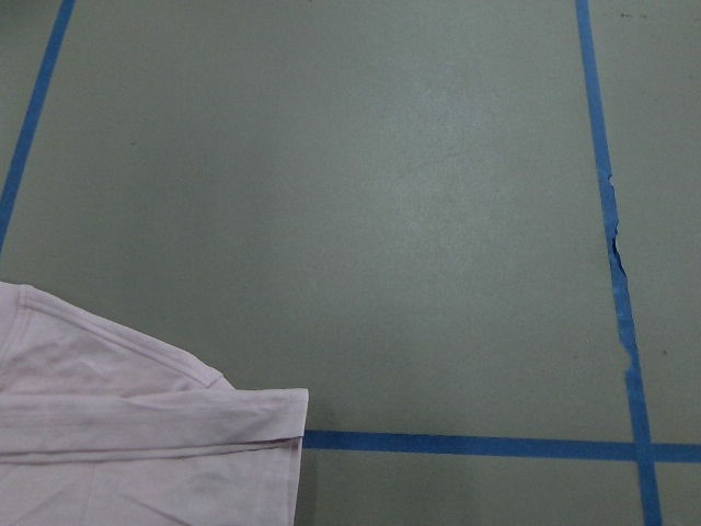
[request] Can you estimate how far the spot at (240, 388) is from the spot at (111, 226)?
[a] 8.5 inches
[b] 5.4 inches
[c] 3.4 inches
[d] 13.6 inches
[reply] [b]
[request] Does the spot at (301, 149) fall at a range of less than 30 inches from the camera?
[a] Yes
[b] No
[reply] [a]
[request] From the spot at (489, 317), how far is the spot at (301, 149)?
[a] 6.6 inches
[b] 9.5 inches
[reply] [a]
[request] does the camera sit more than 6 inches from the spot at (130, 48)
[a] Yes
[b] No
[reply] [a]
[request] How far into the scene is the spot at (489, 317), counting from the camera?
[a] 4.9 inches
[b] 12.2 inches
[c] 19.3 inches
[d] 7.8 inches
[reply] [b]
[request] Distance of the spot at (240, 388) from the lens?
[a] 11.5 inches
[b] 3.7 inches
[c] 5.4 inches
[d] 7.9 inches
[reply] [a]
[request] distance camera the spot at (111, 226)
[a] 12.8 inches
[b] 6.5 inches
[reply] [a]
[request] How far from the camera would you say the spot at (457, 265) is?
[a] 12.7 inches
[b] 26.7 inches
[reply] [a]
